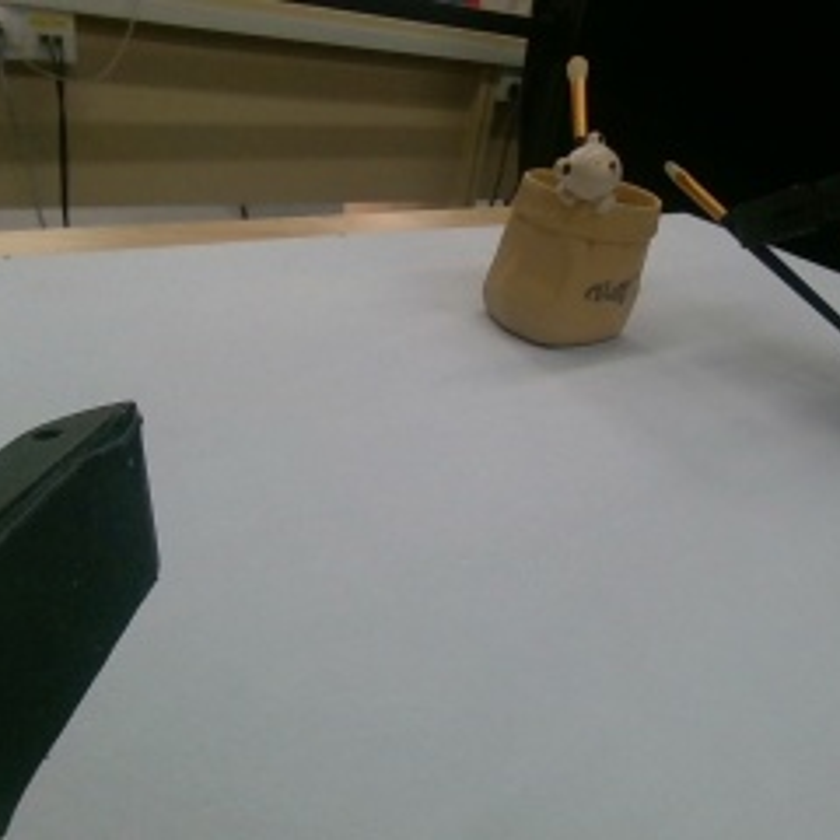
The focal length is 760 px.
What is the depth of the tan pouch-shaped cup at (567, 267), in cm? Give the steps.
Real size ≈ 7.3 cm
Opposite edges: (542, 345), (589, 205)
Apparent size = √((589 - 542)² + (345 - 205)²) = 148 px
Depth = focal length · real size / apparent size = 760 · 7.3 / 148 = 37.5 cm
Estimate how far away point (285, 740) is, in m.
0.179
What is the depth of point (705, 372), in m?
0.410
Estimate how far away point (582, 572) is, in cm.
25.0
